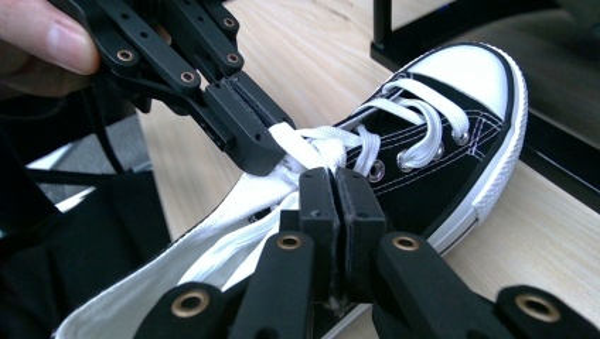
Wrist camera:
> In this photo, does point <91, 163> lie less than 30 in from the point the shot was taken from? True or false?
false
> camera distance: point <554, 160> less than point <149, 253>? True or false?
true
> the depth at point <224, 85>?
5.3 in
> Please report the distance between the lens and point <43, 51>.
4.1 in
